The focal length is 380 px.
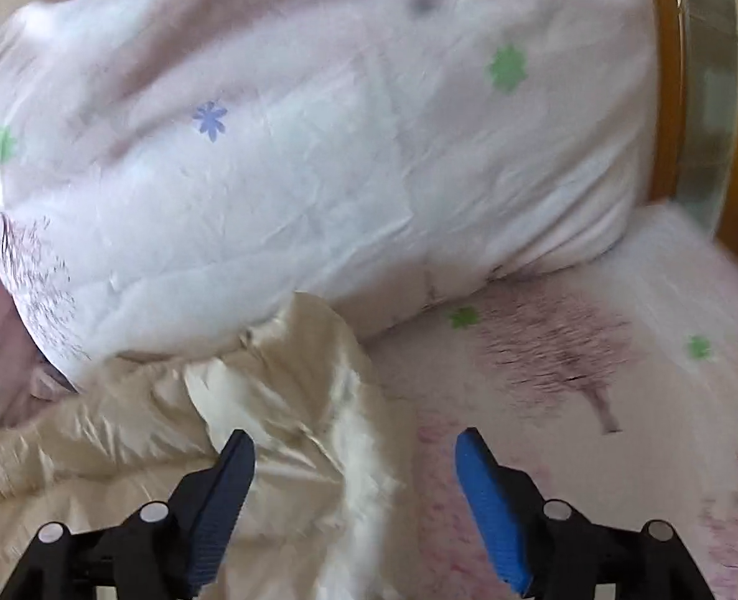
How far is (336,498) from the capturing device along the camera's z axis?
0.557 feet

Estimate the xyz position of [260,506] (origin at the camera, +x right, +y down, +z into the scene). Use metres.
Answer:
(-0.058, 0.109, 0.176)

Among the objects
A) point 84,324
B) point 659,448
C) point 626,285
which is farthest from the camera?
point 626,285

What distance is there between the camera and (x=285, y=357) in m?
0.202

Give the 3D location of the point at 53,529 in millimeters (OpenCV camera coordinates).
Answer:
(-68, 47, 49)

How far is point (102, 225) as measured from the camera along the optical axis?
0.584 feet

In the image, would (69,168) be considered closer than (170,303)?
Yes

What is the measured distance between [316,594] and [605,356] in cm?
24.6

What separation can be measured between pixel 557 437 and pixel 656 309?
0.163 metres

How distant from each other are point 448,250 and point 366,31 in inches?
5.17

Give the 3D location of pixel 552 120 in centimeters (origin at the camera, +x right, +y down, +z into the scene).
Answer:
(9.4, -9.4, 16.4)

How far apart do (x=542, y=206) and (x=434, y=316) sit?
5.13 inches

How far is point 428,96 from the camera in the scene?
0.147 m

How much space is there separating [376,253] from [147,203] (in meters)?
0.126

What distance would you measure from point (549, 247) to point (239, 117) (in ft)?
0.708

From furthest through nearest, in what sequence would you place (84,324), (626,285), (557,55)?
(626,285) → (84,324) → (557,55)

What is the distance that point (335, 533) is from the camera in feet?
0.513

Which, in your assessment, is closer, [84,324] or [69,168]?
[69,168]

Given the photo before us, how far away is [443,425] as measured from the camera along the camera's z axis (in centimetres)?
23.1

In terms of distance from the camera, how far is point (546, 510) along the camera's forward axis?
0.067 metres

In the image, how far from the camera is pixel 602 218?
0.248 metres

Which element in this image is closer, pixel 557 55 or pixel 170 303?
pixel 557 55

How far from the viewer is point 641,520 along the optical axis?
5.86 inches
